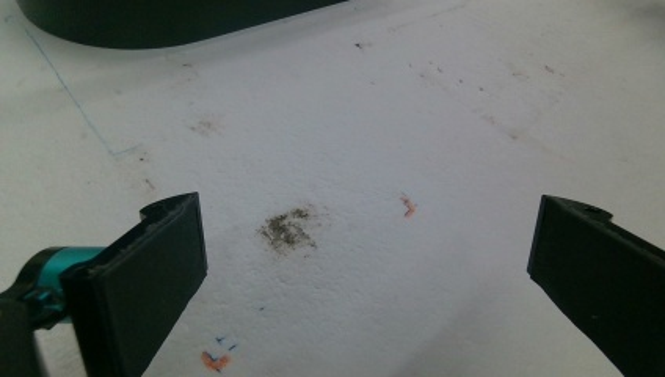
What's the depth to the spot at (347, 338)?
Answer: Approximately 11.9 cm.
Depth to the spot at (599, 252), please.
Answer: I'd say 7.4 cm.
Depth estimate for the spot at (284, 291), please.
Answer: It's about 12.7 cm away.
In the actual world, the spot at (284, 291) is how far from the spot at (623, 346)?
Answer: Roughly 9.7 cm.
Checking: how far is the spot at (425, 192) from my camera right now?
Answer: Roughly 16.5 cm.
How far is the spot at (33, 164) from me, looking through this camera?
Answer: Somewhere near 14.7 cm.
